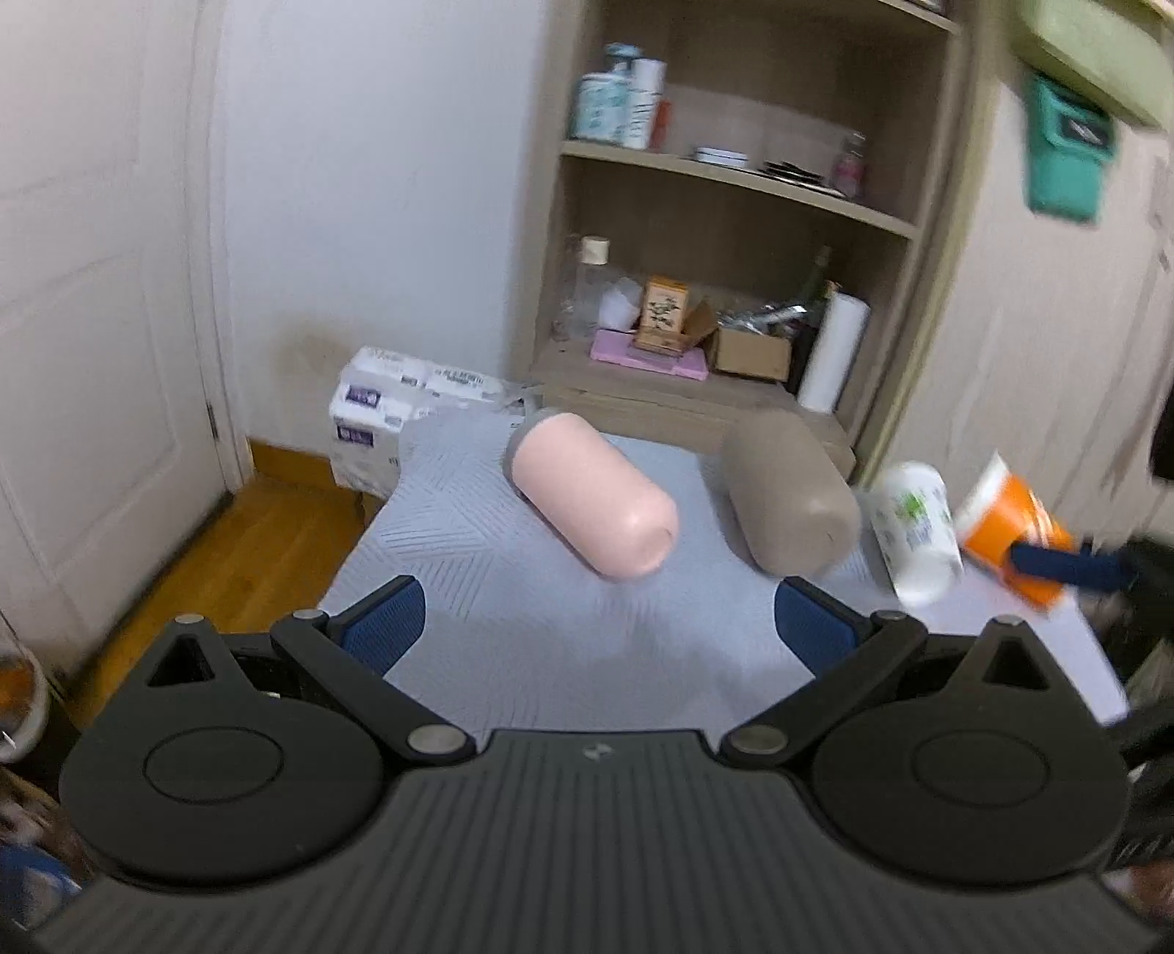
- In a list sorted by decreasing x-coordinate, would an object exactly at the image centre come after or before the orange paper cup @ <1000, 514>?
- After.
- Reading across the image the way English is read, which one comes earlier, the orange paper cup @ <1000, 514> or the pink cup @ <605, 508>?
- The pink cup.
